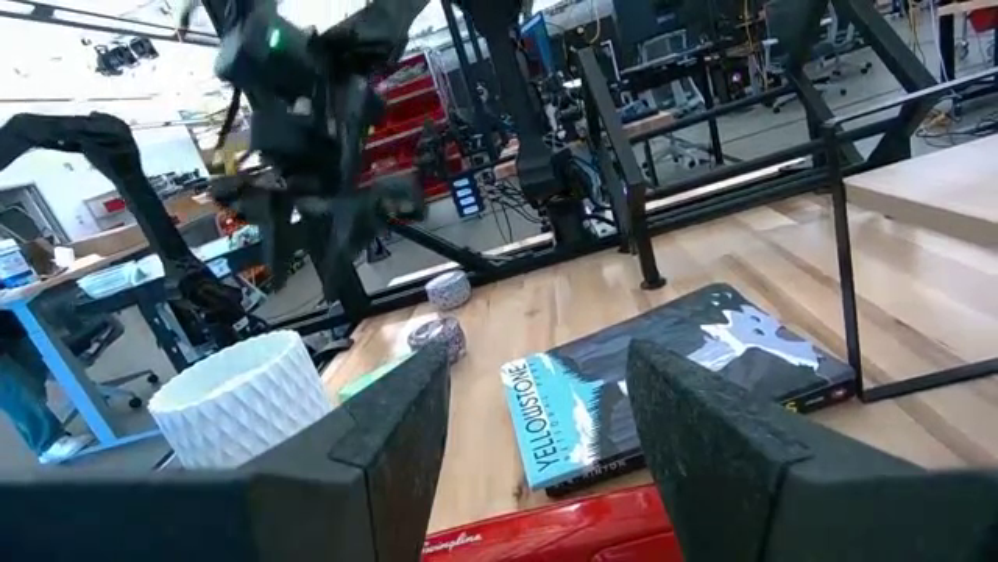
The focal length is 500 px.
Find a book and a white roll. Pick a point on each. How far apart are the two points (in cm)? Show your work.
Book: pixel (566, 381), depth ≈ 40.5 cm
White roll: pixel (448, 289), depth ≈ 71.3 cm
Gap across the image ≈ 14.3 cm
Depth gap = 71.3 − 40.5 = 30.8 cm
Total distance = √(gap across the image² + depth gap²) = √(14.3² + 30.8²) = 34.0 cm
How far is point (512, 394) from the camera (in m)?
0.411
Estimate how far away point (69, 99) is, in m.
3.974
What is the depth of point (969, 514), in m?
0.039
